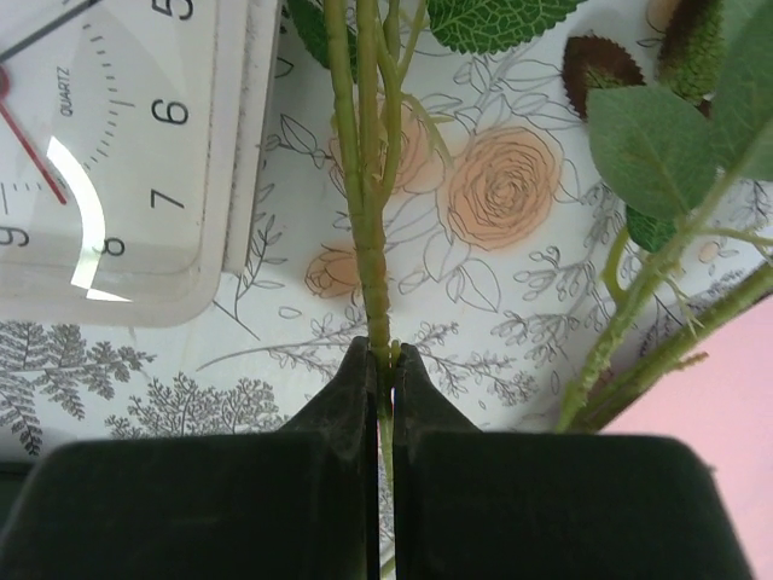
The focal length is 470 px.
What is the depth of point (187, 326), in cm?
14.4
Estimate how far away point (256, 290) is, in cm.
14.3
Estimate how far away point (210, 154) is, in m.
0.09
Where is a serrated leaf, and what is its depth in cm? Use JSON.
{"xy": [650, 148], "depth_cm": 11.9}
